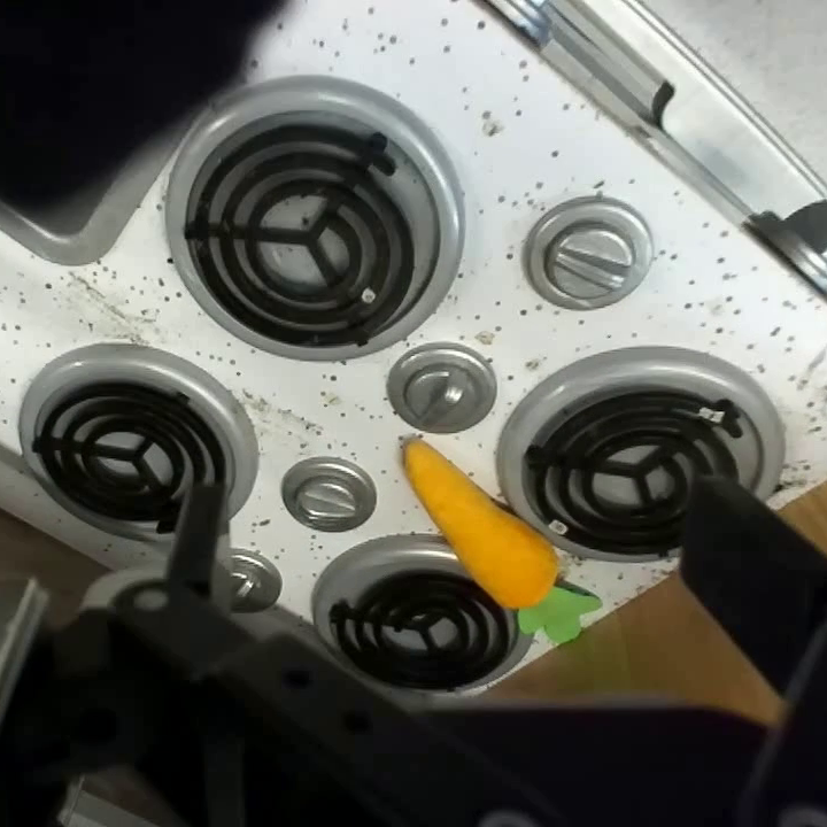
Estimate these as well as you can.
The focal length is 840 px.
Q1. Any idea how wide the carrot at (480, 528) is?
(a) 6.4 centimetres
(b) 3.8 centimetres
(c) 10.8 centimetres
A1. b

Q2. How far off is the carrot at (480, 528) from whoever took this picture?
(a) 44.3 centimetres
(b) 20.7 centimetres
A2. a

